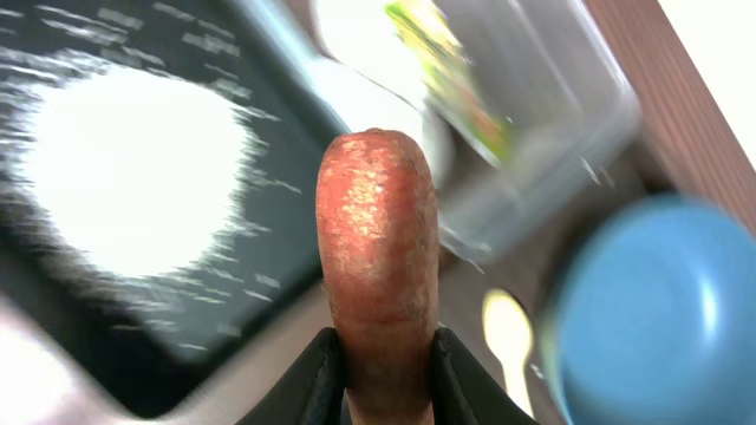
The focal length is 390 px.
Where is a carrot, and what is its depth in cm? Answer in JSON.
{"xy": [376, 194], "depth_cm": 7.5}
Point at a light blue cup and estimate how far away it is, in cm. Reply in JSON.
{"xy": [646, 337], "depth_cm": 32.0}
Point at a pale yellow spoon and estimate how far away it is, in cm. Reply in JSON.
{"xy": [508, 329], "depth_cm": 29.2}
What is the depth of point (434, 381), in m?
0.07
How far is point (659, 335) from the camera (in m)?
0.32
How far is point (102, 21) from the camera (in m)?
0.23
